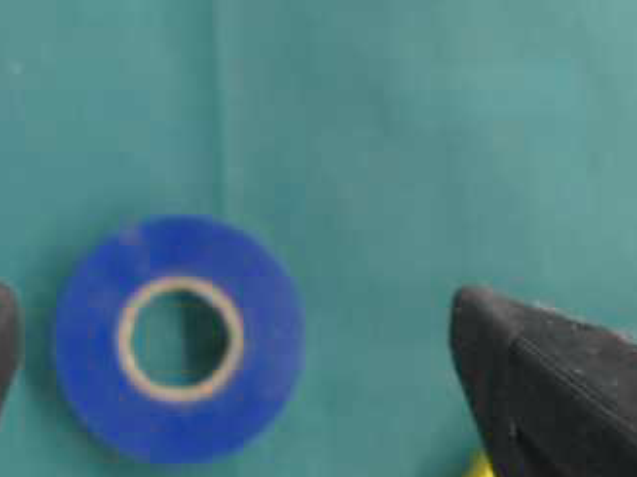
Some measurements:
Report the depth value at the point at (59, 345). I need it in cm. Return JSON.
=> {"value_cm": 36}
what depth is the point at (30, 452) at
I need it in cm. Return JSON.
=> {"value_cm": 38}
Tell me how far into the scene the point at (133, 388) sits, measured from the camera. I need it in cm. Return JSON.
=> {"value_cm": 37}
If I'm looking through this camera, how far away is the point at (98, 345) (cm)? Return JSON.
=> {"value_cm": 37}
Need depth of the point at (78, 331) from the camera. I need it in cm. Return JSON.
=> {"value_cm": 37}
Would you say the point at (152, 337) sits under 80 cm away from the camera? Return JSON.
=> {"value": true}
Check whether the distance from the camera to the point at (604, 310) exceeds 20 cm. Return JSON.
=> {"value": true}
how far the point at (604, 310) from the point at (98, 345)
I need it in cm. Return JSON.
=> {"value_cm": 16}
